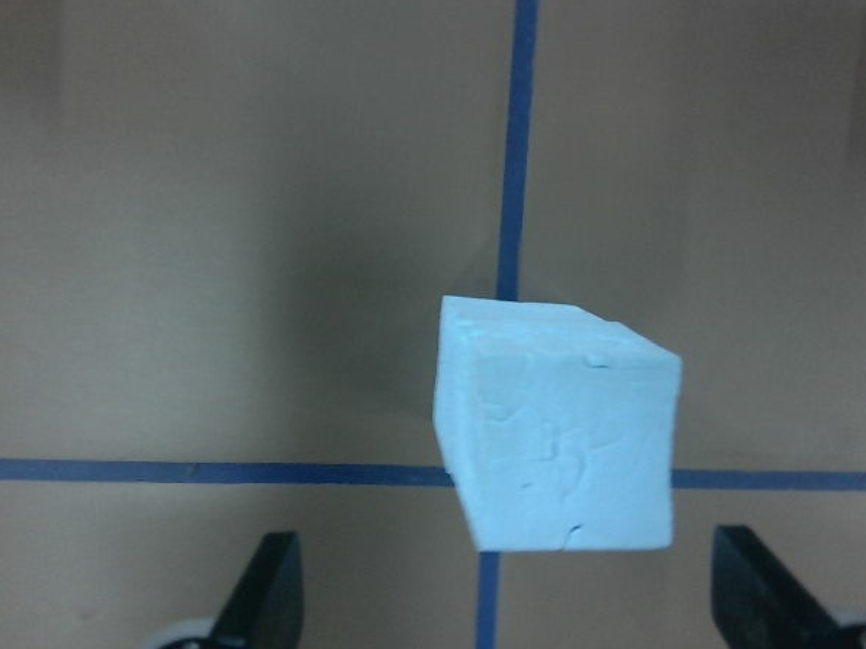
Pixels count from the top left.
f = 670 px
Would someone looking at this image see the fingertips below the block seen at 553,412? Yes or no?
Yes.

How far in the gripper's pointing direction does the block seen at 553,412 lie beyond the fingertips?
Roughly 0.03 m.

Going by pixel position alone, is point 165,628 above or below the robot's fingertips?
Below.

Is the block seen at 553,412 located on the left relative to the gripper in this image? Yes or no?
No

